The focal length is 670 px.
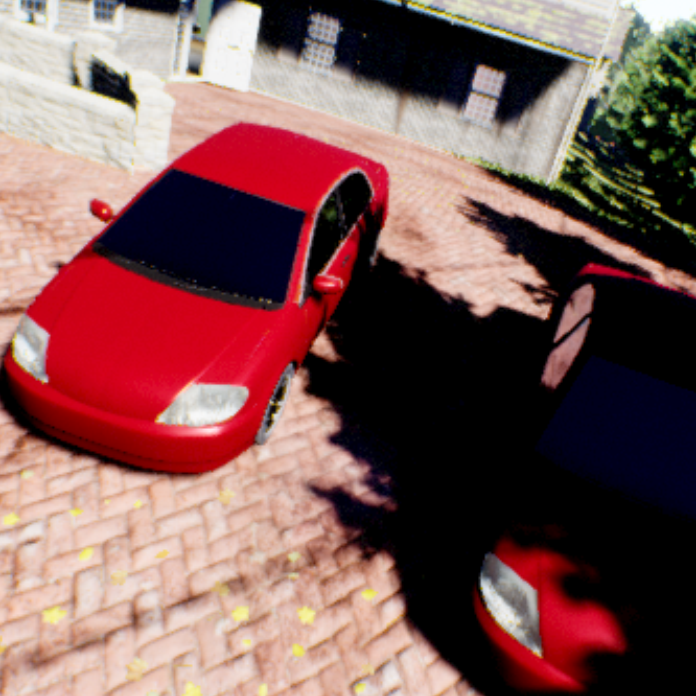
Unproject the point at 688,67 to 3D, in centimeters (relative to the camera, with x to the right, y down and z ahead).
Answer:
(1982, -1623, 3713)

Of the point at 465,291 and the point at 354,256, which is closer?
the point at 354,256

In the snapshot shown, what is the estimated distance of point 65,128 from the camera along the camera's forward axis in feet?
29.4

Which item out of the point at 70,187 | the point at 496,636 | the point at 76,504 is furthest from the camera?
the point at 70,187

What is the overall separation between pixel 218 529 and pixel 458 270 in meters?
5.38

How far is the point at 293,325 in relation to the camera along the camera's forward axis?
213 inches

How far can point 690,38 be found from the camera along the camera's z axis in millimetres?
37316

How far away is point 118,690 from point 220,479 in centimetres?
167

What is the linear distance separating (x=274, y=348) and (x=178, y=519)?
141cm

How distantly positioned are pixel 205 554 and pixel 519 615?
84.5 inches

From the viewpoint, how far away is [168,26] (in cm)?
1684

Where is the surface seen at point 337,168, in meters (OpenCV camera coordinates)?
(-0.07, -1.75, 6.60)

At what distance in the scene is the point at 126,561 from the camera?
4562 millimetres

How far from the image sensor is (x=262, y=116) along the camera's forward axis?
54.5 feet

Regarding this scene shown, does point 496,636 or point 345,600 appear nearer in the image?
point 496,636

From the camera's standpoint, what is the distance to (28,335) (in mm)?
5043

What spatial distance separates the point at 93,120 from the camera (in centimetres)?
880

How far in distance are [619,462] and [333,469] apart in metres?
2.27

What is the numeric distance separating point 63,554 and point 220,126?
10384 mm

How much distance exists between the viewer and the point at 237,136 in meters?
6.66

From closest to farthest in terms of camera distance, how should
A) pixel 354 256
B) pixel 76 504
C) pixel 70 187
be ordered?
1. pixel 76 504
2. pixel 354 256
3. pixel 70 187

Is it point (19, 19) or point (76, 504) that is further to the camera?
point (19, 19)

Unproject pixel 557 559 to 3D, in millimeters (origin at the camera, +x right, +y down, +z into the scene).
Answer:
(1279, 1286, 3939)
